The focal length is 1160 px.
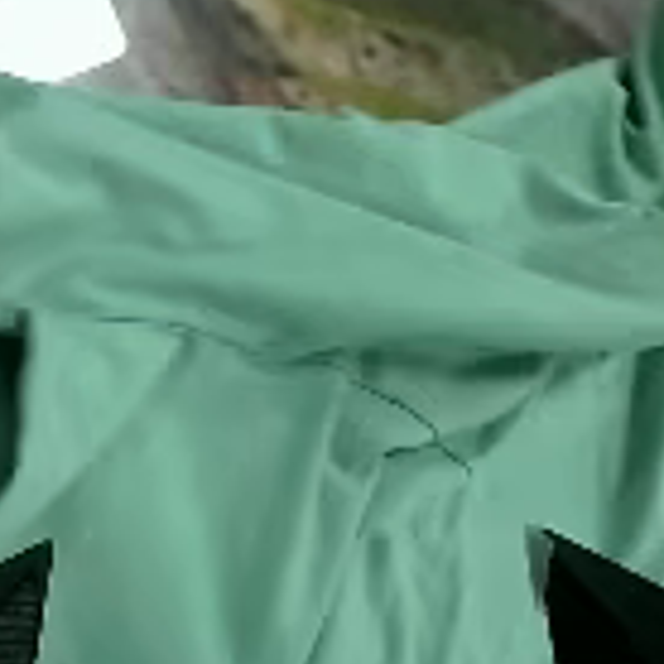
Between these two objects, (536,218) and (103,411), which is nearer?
(103,411)

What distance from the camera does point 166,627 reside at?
37.0 centimetres

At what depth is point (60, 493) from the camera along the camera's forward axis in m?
0.352

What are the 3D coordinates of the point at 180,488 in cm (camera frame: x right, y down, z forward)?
(-5.1, 5.2, 38.2)

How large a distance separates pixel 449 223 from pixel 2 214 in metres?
0.191

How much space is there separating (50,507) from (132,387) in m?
0.046

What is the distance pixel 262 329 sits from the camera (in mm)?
401

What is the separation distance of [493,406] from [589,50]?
0.624ft

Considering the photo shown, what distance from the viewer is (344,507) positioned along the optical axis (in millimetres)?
415

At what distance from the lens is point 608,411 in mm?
523

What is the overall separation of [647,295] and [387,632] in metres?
0.193

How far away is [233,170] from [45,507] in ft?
0.419

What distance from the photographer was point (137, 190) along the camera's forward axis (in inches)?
14.40

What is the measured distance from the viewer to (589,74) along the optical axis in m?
0.538

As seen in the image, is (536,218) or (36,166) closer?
(36,166)

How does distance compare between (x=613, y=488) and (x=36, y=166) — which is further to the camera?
(x=613, y=488)

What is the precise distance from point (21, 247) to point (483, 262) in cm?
18.3

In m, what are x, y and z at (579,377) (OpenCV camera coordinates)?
(0.108, 0.020, 0.508)

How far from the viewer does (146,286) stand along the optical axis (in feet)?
1.218

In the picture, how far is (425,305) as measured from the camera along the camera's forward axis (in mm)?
431

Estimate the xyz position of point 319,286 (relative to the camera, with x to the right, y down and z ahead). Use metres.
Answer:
(-0.004, -0.016, 0.403)
